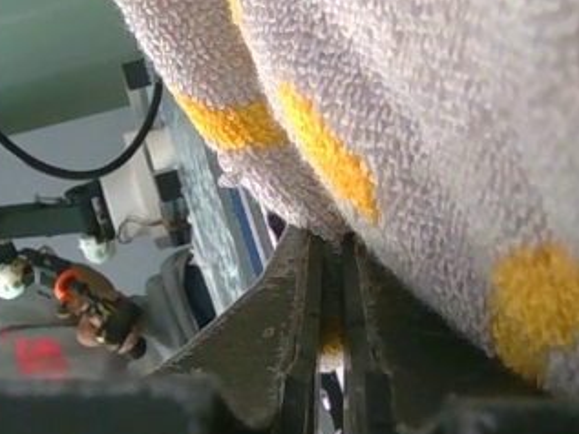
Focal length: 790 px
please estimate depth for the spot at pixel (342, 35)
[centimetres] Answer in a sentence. It's about 8.8 centimeters away.
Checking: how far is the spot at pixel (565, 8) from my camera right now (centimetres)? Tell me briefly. Approximately 5.2 centimeters.
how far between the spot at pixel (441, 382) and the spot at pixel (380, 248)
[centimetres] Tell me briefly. roughly 3.1 centimeters
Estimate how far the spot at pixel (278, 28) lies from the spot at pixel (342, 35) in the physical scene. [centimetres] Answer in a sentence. My estimate is 1.5 centimeters.
